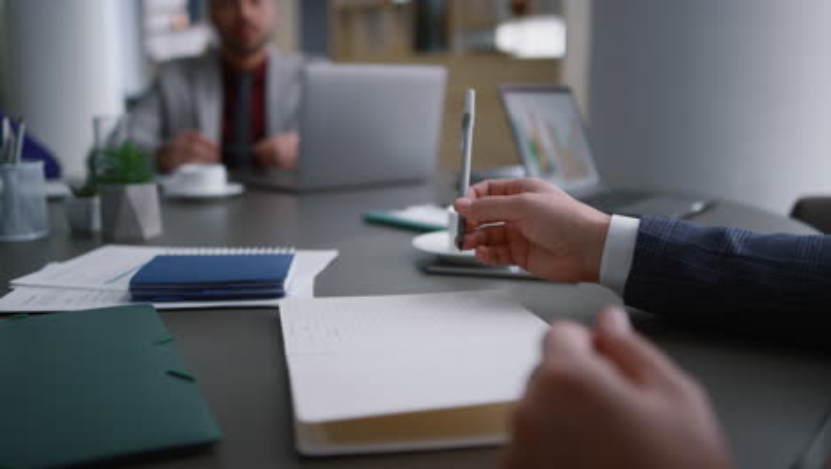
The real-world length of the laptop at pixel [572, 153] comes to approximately 1 ft.
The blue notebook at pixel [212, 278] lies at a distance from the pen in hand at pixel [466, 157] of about 1 ft.
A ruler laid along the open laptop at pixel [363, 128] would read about 1 ft.
